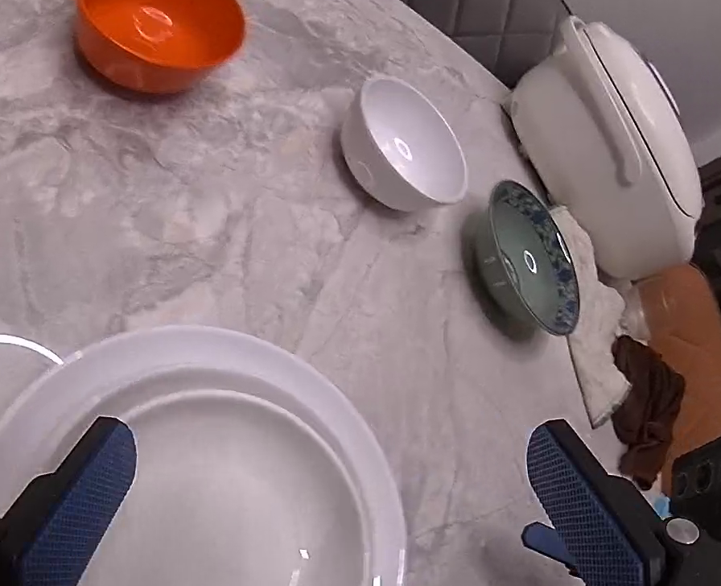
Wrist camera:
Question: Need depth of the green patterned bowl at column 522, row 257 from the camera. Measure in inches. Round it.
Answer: roughly 19 inches

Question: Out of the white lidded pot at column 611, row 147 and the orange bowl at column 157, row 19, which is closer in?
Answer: the orange bowl

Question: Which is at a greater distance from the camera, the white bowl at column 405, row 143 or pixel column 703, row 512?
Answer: the white bowl at column 405, row 143

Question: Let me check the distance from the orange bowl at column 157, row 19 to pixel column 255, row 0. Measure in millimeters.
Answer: roughly 128 millimeters

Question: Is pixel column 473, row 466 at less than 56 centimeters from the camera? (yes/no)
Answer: yes

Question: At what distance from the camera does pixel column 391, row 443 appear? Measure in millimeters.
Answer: roughly 311 millimeters

